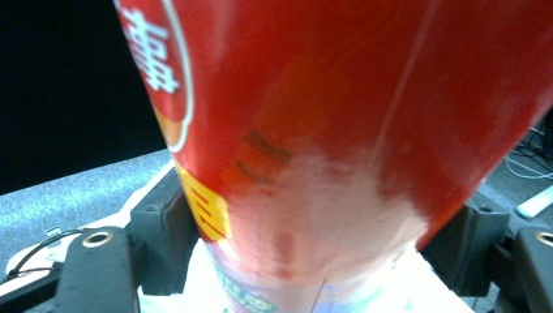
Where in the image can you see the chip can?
(339, 142)

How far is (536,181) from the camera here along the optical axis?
157.7 centimetres
